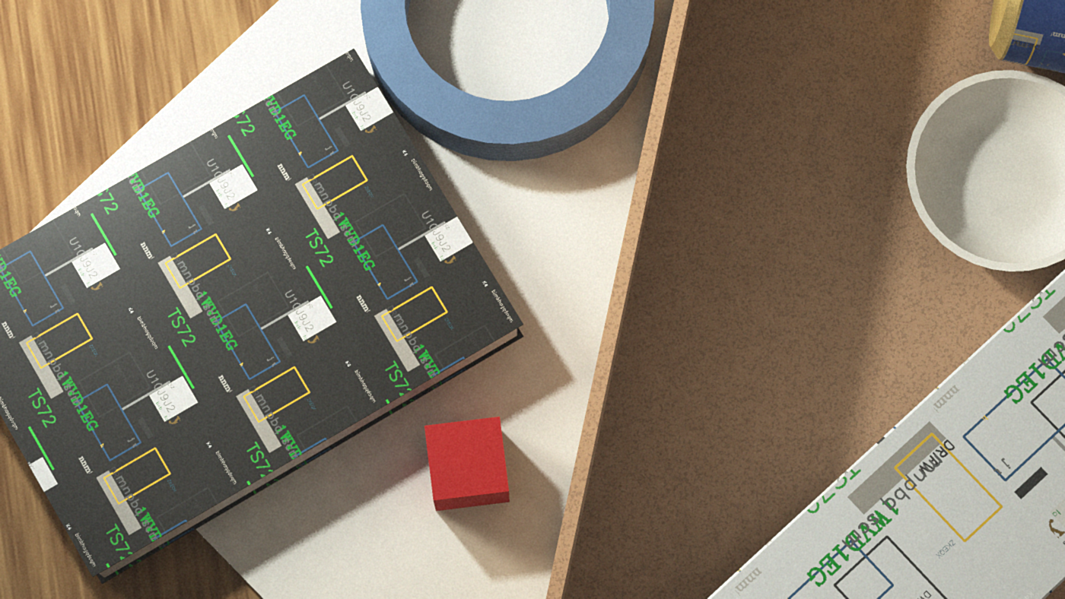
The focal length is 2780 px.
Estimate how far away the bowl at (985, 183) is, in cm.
104.1
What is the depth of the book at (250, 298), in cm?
99.6
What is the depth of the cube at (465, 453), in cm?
100.2
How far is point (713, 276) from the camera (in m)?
1.03
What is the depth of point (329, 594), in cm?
100.4
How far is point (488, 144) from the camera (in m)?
1.02
